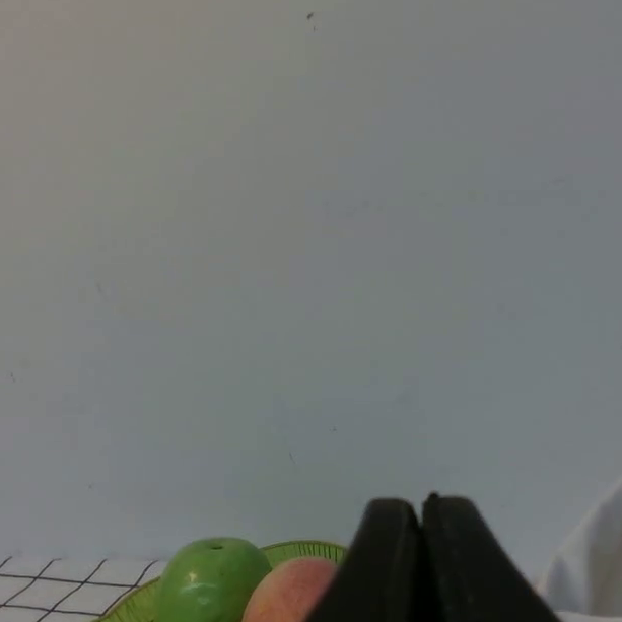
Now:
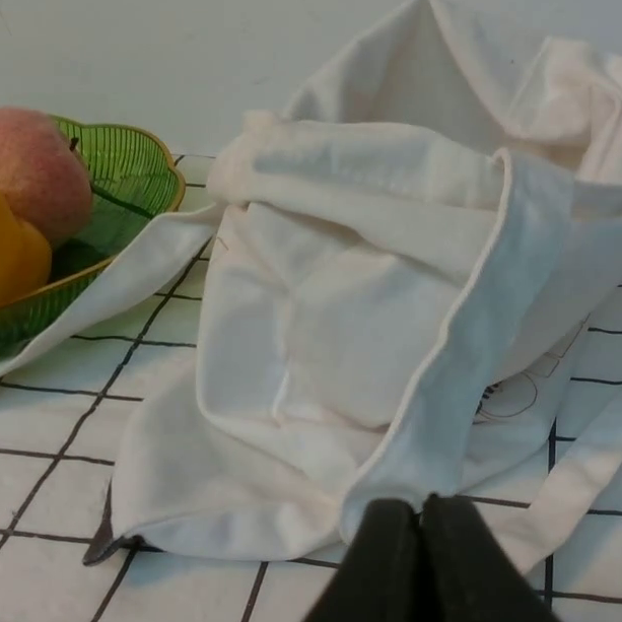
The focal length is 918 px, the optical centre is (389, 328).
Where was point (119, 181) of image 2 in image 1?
hidden
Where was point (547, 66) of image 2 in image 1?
out of view
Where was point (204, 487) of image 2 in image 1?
out of view
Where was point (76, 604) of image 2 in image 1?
out of view
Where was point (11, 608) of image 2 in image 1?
out of view
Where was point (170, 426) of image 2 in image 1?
out of view
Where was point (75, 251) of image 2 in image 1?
out of view
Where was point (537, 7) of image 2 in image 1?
out of view
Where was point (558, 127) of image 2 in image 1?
out of view
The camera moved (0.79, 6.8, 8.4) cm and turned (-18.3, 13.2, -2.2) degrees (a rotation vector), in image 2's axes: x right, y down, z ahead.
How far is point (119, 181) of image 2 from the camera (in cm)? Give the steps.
In image 1: hidden, so can't triangulate
Depth by eye ≈ 52.8 cm
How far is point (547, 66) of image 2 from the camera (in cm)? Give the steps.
In image 1: out of view, so can't triangulate
Depth by eye ≈ 46.6 cm
